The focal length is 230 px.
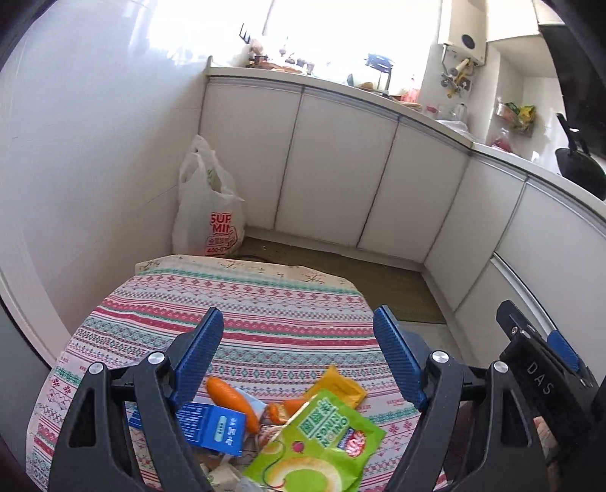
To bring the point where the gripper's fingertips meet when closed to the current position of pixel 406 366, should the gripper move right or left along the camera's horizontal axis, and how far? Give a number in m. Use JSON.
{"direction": "right", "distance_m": 0.042}

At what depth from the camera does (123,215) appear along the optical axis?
512mm

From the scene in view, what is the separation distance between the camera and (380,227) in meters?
1.048

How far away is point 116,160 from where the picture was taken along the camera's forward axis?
421mm

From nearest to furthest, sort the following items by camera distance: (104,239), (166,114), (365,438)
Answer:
(365,438) < (104,239) < (166,114)

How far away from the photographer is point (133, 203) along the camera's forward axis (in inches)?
21.60

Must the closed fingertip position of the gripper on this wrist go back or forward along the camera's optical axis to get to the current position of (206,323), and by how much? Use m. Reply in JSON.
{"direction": "back", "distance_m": 0.034}

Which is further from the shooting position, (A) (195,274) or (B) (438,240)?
(B) (438,240)

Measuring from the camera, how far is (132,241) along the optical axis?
0.582 metres

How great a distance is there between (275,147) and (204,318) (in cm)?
89.6

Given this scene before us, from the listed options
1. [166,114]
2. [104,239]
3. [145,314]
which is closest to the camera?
[145,314]

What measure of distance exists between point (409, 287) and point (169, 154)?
3.934 ft

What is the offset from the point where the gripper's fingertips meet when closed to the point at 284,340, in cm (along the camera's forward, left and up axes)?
(25.7, 2.5, -12.3)

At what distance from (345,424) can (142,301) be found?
41.2 centimetres

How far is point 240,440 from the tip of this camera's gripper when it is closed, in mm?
170

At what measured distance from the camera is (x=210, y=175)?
2.587 feet

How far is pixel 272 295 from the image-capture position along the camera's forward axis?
0.480m

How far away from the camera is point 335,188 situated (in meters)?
0.961

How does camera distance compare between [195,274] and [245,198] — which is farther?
[245,198]

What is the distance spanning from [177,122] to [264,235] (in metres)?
0.646

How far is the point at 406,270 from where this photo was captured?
1.194m

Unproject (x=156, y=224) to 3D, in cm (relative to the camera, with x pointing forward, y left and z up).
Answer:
(71.0, 50.2, 9.0)

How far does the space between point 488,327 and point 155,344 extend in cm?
96.6

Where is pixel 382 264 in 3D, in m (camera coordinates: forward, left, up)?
(1.183, -0.442, -0.076)

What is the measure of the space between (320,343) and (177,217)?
72.7 centimetres

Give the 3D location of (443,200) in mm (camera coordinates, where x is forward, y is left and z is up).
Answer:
(948, -692, 242)

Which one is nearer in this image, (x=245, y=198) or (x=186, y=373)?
(x=186, y=373)
